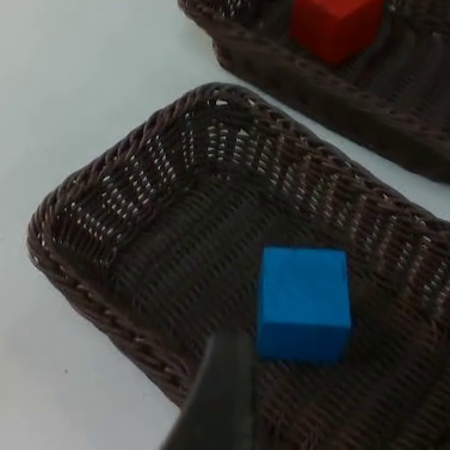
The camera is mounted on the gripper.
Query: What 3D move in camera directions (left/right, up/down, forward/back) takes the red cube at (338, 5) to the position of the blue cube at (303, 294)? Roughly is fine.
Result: left 2 inches, down 8 inches and back 5 inches
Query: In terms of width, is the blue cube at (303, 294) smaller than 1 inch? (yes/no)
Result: no
